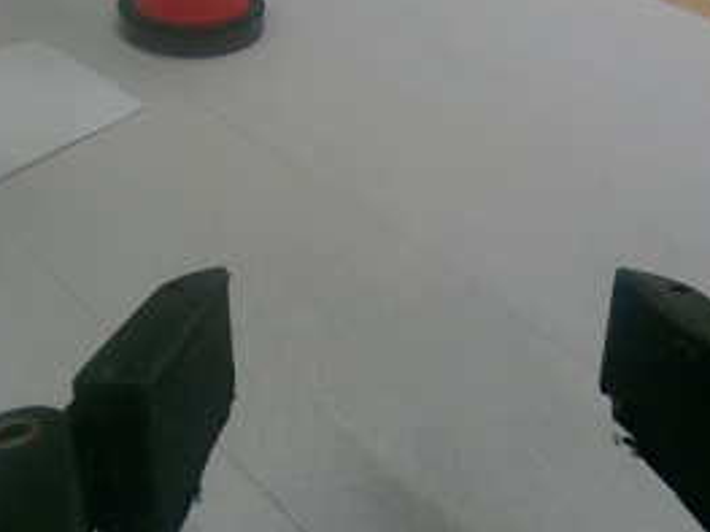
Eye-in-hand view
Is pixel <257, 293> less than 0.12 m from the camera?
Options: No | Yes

No

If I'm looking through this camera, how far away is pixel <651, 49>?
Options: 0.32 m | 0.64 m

0.32 m

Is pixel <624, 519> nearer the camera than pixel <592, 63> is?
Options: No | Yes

Yes

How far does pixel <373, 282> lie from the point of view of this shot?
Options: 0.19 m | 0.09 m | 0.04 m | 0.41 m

0.19 m

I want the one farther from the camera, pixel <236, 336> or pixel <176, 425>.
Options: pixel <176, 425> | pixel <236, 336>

pixel <236, 336>

